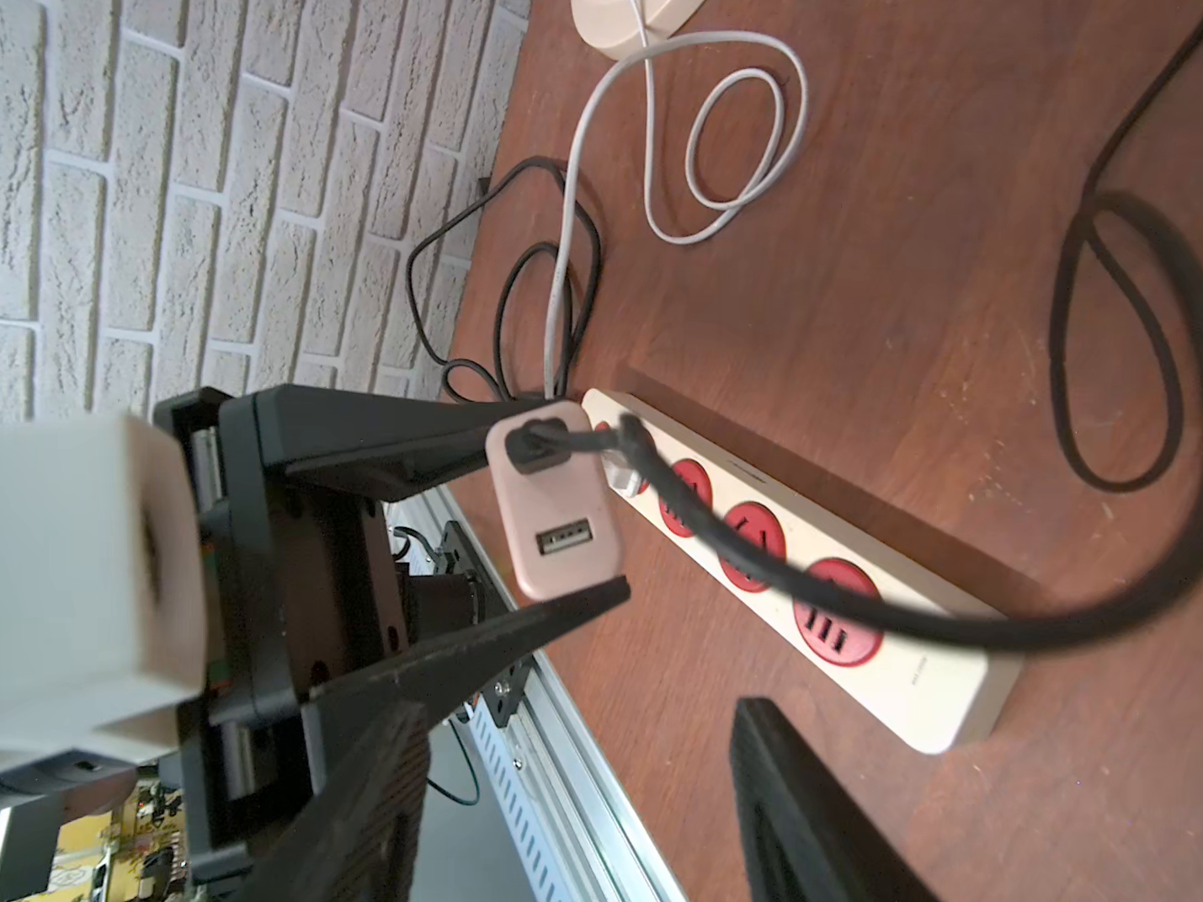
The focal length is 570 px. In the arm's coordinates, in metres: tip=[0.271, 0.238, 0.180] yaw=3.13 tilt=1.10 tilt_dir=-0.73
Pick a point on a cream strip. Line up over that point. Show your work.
Cream strip: at (928, 687)
Where the gripper would land: (978, 637)
Offset right in the picture ~ -0.016 m
Offset up in the picture ~ -0.018 m
Picture right, in the arm's axes = (cos(yaw), sin(yaw)) = (cos(3.13), sin(3.13)) = (-1.000, 0.012)
Picture up, in the arm's axes = (-sin(yaw), cos(yaw)) = (-0.012, -1.000)
Move = offset right * picture right + offset up * picture up = -0.016 * (-1.000, 0.012) + (-0.018) * (-0.012, -1.000) = (0.016, 0.018) m
Target = tip + move = (0.271, 0.238) + (0.016, 0.018) = (0.287, 0.256) m
Distance to move = sqrt(0.016**2 + 0.018**2) = 0.024 m
Lined up to begin with (within 0.02 m)? 0.024 >= 0.02, so no
